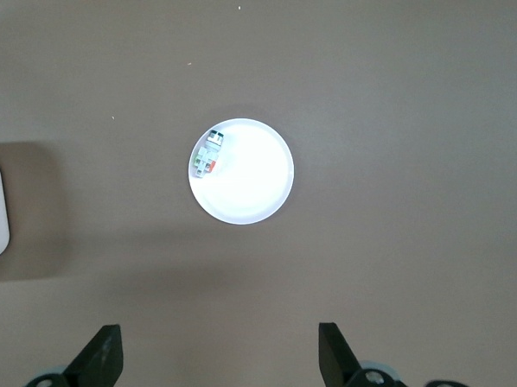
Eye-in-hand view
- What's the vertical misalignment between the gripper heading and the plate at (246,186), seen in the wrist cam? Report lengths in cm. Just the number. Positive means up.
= 4.9
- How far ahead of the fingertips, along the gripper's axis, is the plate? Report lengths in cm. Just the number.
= 44.4
